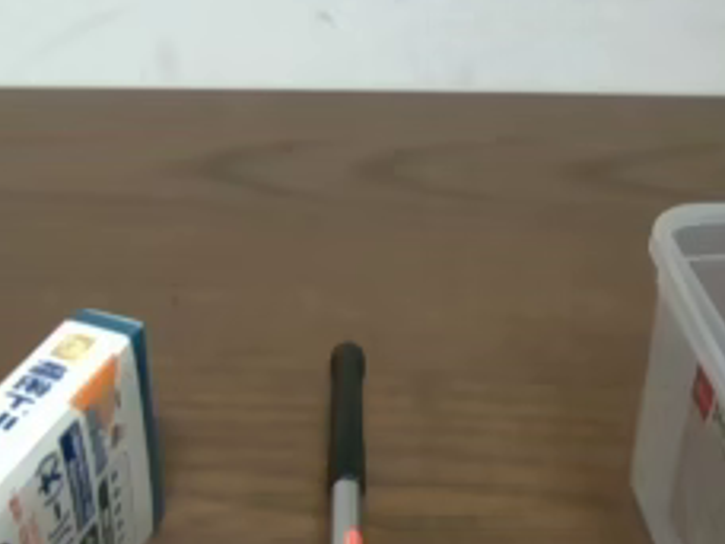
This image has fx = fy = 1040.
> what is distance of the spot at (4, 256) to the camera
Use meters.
0.460 m
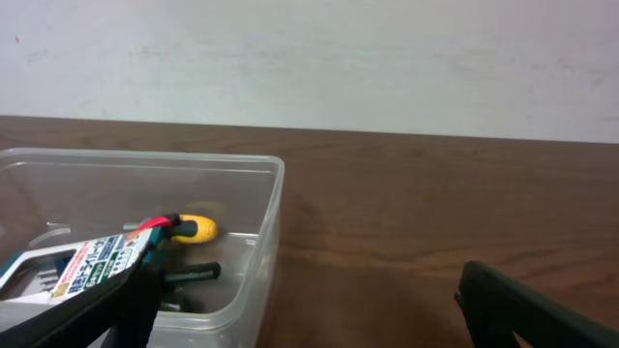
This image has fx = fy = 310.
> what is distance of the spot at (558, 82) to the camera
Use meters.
0.518 m
